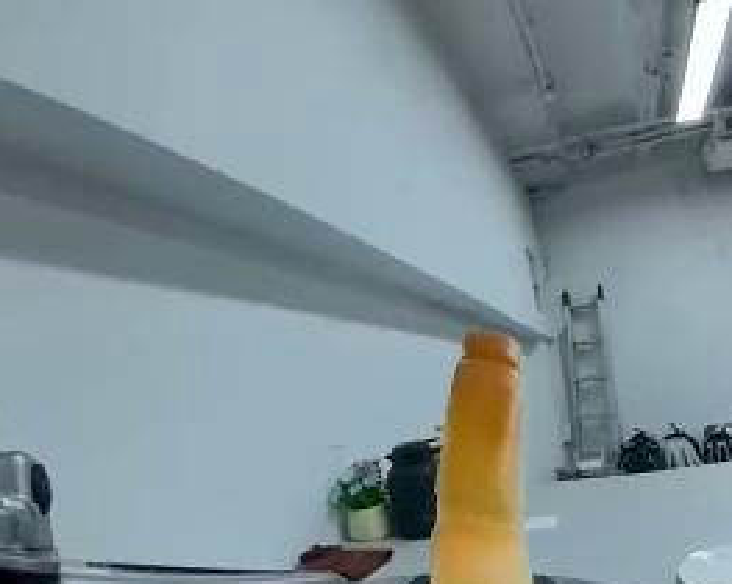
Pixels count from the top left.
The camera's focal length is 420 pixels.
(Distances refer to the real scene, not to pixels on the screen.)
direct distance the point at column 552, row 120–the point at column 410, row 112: 187 cm.
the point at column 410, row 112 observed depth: 157 cm.
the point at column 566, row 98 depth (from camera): 291 cm.
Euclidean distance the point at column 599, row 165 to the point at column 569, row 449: 275 cm.
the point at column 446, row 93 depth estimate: 208 cm.
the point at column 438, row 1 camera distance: 210 cm.
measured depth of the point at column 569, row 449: 318 cm.
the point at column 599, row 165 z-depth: 366 cm.
